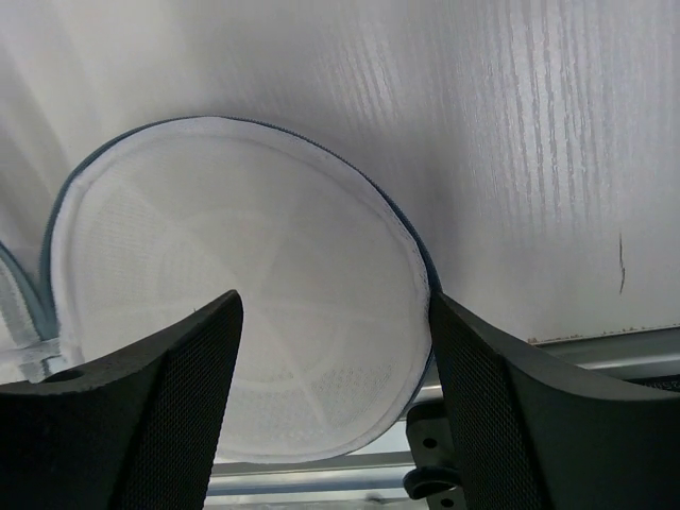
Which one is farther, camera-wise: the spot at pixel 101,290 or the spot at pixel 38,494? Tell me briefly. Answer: It's the spot at pixel 101,290.
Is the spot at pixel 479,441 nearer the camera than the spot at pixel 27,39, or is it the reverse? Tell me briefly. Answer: It's the spot at pixel 479,441.
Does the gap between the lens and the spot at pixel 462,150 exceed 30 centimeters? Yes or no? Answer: No.
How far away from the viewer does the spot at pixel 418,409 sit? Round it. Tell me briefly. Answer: About 19 centimeters.
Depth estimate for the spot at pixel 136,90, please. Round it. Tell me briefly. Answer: Somewhere near 16 centimeters.
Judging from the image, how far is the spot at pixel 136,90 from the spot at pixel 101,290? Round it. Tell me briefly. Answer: Straight line: 9 centimeters.
